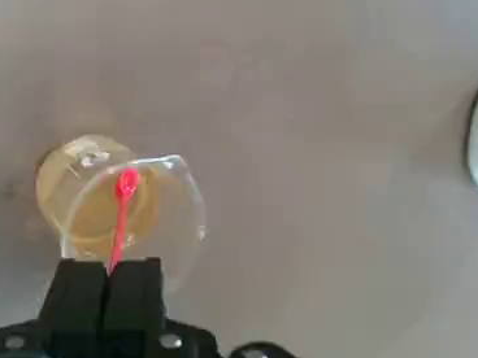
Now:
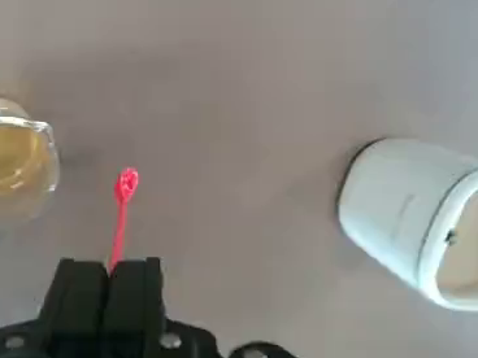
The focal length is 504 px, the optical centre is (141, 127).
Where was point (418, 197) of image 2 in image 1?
out of view
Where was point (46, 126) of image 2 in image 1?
[175, 159]
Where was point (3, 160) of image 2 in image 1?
[106, 207]
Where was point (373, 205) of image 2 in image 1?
out of view
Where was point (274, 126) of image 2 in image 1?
[387, 89]
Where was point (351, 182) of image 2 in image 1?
out of view
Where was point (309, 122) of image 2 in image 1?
[423, 75]
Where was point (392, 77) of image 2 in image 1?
out of view
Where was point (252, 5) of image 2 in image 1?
out of view
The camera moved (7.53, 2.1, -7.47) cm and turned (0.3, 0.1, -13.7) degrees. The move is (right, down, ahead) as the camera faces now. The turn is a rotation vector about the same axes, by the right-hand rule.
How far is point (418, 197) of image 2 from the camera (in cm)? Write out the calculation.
In image 1: out of view, so can't triangulate
Depth ≈ 44.3 cm
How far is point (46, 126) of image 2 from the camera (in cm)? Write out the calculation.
In image 1: (175, 159)
Lens distortion: small
Corrected for the turn = (175, 159) rotated by (-0.3, -0.1, 13.7) degrees = (165, 169)
Shift in x = 165 - 46 = 119 px
Pixels from centre = 165 - 141 = 24 px
Depth = (focal length · move right - pixels from centre · move ahead) / shift = (504 · 7.53 - 24 · (-7.47)) / 119 = (3795.12 - (-179.28)) / 119 = 3974.4 / 119 = 33.4 cm
